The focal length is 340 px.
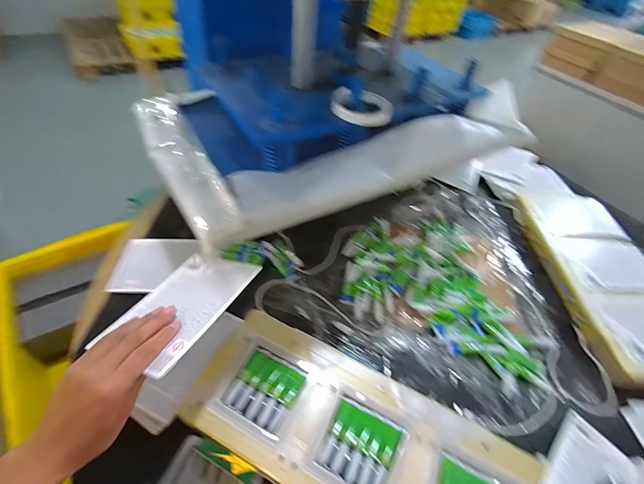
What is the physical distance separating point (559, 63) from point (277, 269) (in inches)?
94.95

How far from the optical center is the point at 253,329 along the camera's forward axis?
0.484 m

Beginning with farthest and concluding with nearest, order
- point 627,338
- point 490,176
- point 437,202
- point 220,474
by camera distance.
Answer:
1. point 490,176
2. point 437,202
3. point 627,338
4. point 220,474

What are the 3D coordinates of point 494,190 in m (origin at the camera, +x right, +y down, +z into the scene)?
(0.423, -0.126, 0.824)

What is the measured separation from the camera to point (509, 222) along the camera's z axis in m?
0.742

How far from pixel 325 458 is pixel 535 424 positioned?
297 millimetres

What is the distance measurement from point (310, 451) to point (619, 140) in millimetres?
2504

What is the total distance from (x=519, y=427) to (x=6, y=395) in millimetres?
913

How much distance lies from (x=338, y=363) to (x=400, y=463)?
134mm

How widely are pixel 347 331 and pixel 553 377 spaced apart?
0.326 metres

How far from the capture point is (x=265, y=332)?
0.484 metres

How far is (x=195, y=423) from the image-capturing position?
400mm

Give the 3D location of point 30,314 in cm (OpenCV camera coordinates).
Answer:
(-64.2, 15.9, 74.0)

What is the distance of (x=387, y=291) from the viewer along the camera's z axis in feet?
1.891

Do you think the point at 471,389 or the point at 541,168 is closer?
the point at 471,389

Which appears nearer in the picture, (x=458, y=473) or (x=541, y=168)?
(x=458, y=473)

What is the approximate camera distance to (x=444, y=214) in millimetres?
735

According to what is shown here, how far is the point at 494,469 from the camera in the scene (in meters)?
0.398

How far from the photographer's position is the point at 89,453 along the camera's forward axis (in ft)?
0.951

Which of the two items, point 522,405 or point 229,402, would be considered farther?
point 522,405

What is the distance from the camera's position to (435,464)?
1.291 ft

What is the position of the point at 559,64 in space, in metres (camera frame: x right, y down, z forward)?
(1.461, -1.092, 2.065)

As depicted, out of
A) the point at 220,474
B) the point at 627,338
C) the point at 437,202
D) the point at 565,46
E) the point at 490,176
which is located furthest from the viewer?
the point at 565,46
